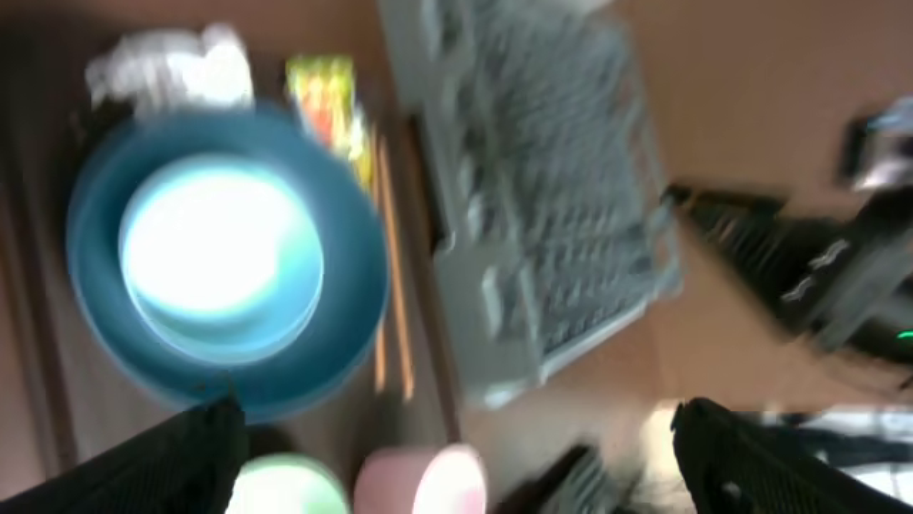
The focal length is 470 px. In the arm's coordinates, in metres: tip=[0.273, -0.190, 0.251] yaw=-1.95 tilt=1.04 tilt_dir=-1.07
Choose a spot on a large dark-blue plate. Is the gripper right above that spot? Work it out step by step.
Large dark-blue plate: pixel (280, 384)
Spot straight below the gripper: (122, 393)
Error right in the picture ≈ 0.085 m
Error up in the picture ≈ 0.007 m
Picture right, in the arm's axes = (cos(yaw), sin(yaw)) = (cos(-1.95), sin(-1.95)) = (-0.370, -0.929)
Picture up, in the arm's axes = (-sin(yaw), cos(yaw)) = (0.929, -0.370)
Move = error right × picture right + error up × picture up = 0.085 × (-0.370, -0.929) + 0.007 × (0.929, -0.370) = (-0.025, -0.082) m
New position = tip + move = (0.273, -0.190) + (-0.025, -0.082) = (0.248, -0.272) m
Distance to move = √((-0.025)² + (-0.082)²) = 0.086 m
Lined up (within 0.02 m)? 0.086 ≥ 0.02, so no
